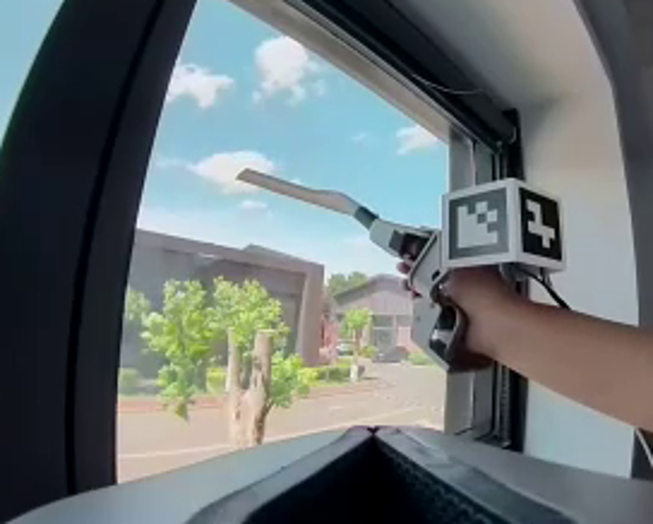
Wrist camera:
- Where along the depth axis is the point at x=181, y=133, counting from the camera?
- Around 42.0 cm.
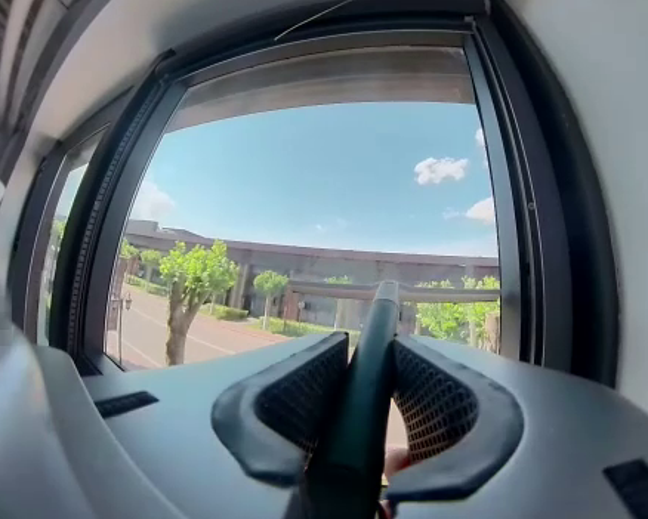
- Where along the depth axis is the point at x=511, y=71, counting from the camera?
- Around 16.1 cm.
